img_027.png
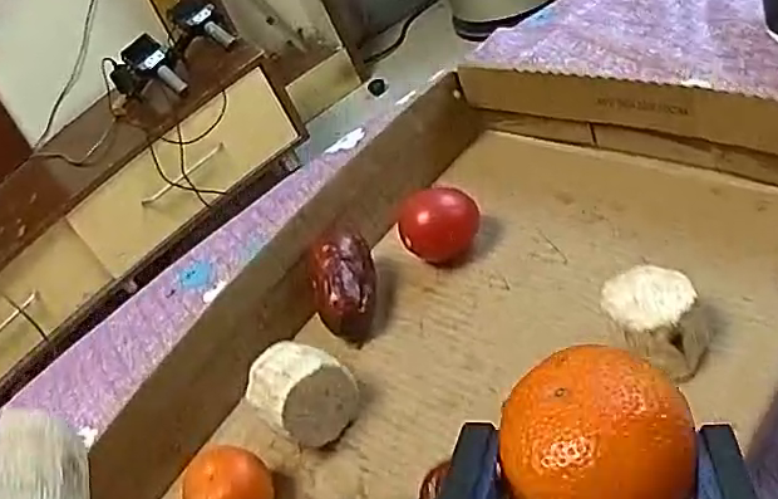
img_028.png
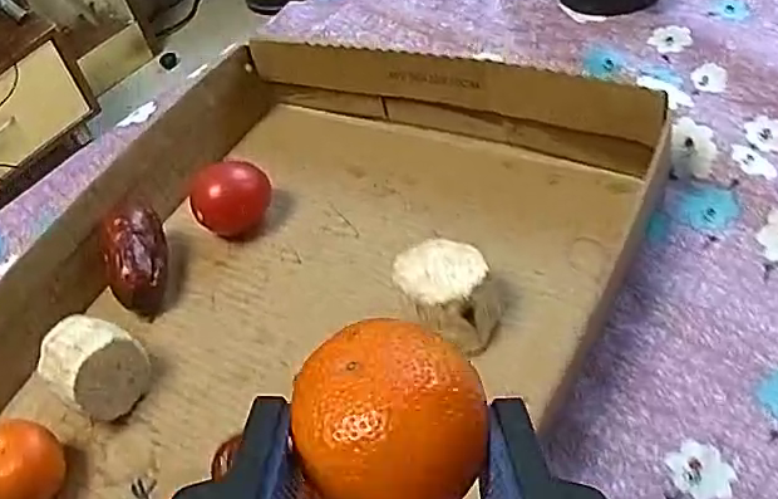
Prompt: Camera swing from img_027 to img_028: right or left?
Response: right

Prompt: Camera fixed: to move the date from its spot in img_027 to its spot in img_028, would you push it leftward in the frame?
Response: yes

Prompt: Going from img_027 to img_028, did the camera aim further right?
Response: yes

